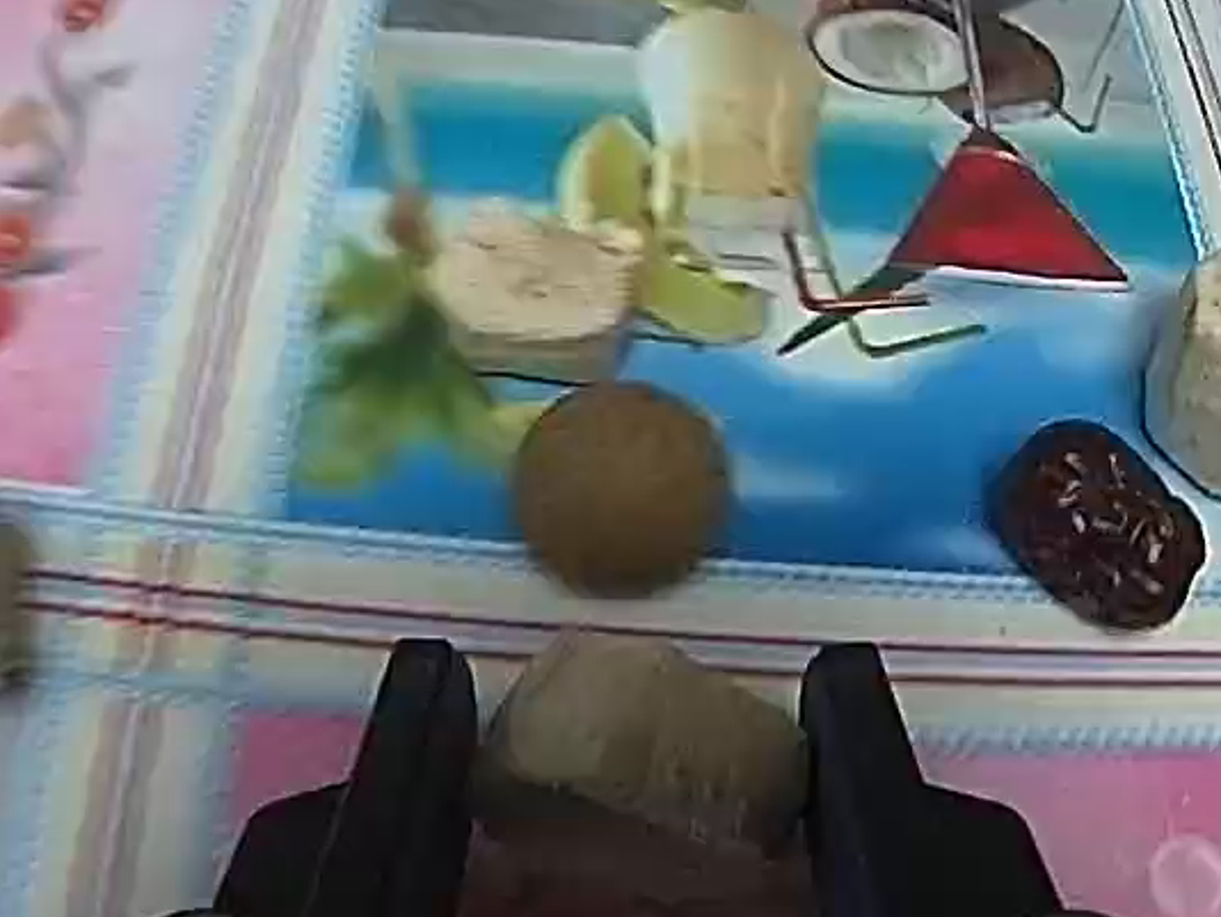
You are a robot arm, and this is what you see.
If they were matching objects, which would take up fewer pixels in this wrist-camera shot, the pale beige cut chunk at 648,755 or the pale flat chunk at 531,291? Answer: The pale flat chunk
If rows were numbered upward starting from the bottom edge, which of the small round brown-green fruit at 623,488 or the pale flat chunk at 531,291 would be in a higher-numbered row? Answer: The pale flat chunk
